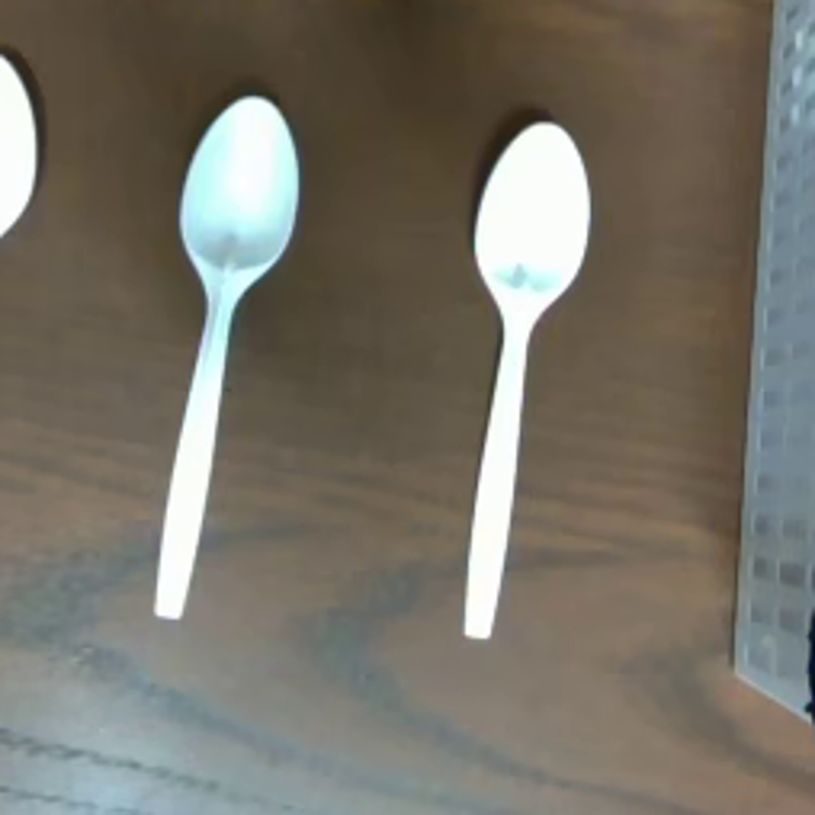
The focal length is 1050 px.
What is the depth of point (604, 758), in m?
0.328
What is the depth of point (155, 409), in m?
0.339
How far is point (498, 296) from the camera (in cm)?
34.6
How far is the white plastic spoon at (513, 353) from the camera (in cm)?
34.1
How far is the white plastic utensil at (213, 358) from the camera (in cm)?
33.5
